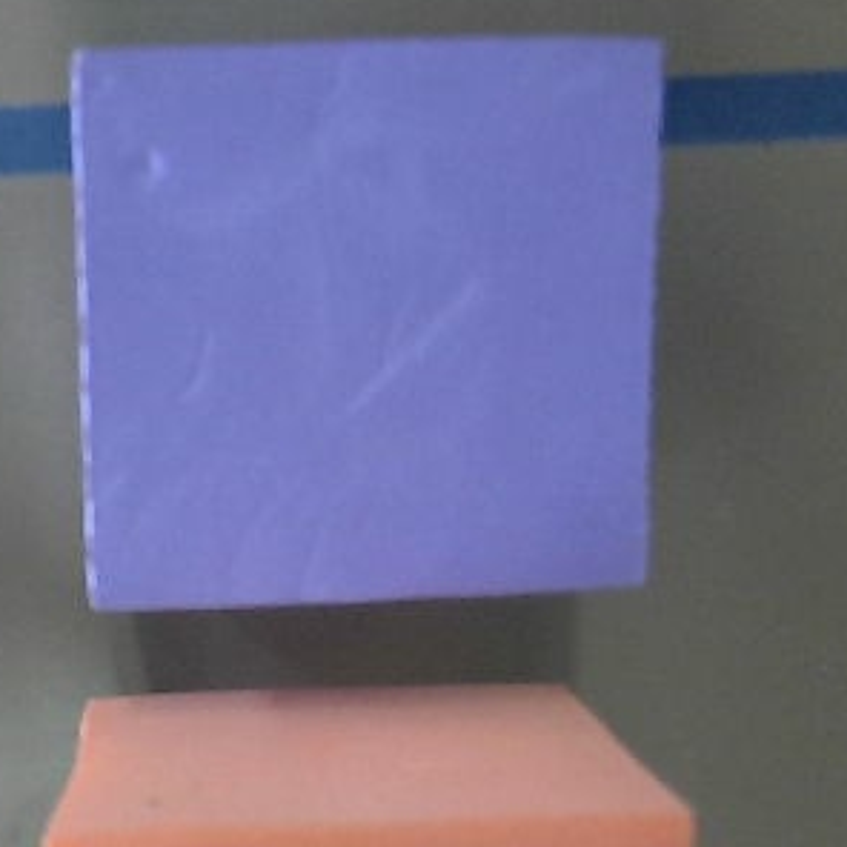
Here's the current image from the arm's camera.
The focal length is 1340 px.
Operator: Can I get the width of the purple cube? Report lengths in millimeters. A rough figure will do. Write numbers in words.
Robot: sixty millimetres
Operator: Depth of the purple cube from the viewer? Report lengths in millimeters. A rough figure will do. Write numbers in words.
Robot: one hundred forty millimetres
